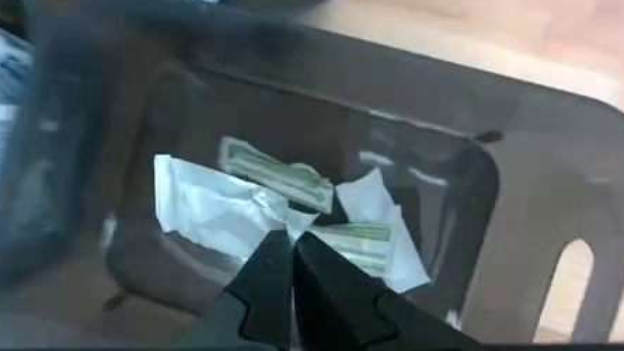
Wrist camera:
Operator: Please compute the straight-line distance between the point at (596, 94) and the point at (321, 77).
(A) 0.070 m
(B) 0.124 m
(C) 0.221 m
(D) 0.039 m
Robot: B
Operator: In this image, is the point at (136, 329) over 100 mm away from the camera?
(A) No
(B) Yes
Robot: B
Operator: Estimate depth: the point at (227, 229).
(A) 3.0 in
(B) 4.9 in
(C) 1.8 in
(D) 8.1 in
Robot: D
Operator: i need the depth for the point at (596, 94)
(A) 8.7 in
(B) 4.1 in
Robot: A
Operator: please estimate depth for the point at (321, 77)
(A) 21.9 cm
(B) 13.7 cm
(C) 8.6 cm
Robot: A
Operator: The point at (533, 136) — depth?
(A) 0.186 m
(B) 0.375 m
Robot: A
